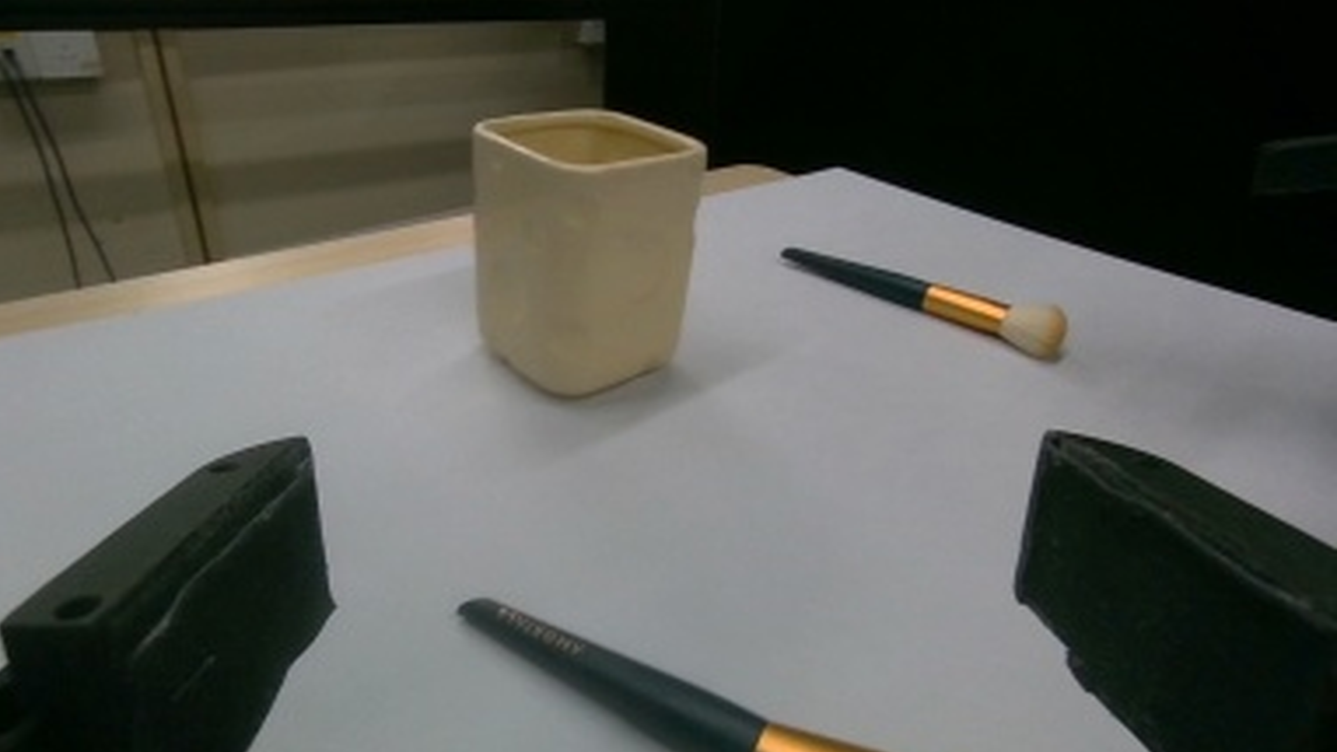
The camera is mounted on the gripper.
Pick the farther one: the larger brush near [729, 729] or the cream square cup. Use a full sentence.
=> Of the larger brush near [729, 729] and the cream square cup, the one with the larger depth is the cream square cup.
What would a ruler say the cream square cup is, lengthwise? Give it in inches. Use a full sentence.
=> Taking its longest dimension, the cream square cup measures about 5.4 inches.
What's the camera depth reading for the smaller brush near [939, 302]? Give it in inches. Use a full sentence.
=> The camera's distance to the smaller brush near [939, 302] comes out to 17.6 inches.
Is the cream square cup's width under 8 inches?
=> yes
